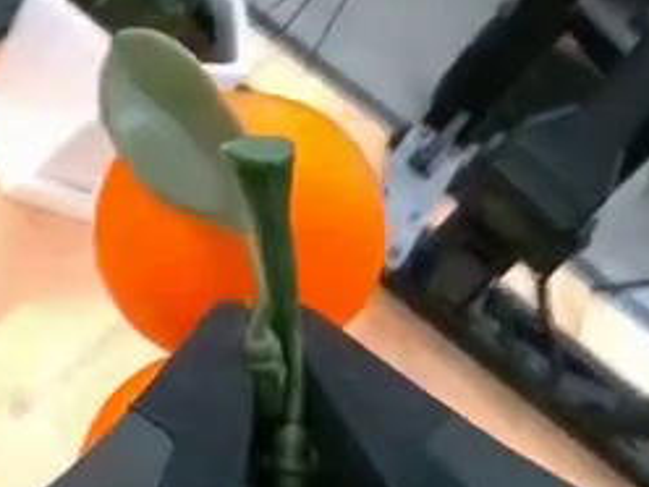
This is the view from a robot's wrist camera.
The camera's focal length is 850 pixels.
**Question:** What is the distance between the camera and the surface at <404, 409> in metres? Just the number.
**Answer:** 0.077

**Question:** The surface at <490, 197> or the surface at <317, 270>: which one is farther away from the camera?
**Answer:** surface at <490, 197>

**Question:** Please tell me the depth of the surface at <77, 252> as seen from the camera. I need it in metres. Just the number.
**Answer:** 0.509

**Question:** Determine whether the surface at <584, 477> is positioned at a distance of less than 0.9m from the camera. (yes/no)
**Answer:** yes

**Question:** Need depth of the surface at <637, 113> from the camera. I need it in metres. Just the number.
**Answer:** 0.555

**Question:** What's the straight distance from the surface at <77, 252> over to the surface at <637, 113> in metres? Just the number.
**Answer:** 0.355

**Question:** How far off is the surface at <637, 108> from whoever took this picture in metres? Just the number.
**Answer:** 0.554

